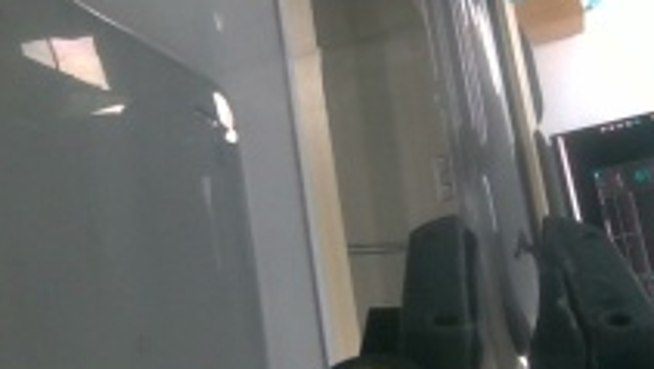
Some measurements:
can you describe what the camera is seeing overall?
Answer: it's a tilted, blurry view with a big grey, shiny surface filling the left side. dark gripper fingers poke in at the bottom right, with a clear or shiny curved thing by them. a dark panel that looks like a screen sits at the right edge against a bright white background.
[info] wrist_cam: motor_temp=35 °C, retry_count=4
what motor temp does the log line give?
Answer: 35 °c
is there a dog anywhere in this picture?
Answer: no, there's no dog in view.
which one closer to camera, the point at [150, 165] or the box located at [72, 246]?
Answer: box located at [72, 246]
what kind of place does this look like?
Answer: it looks like an indoor space with a pale background at the right.
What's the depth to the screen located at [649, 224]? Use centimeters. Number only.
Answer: 159.7
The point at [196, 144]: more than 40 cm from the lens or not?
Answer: nope
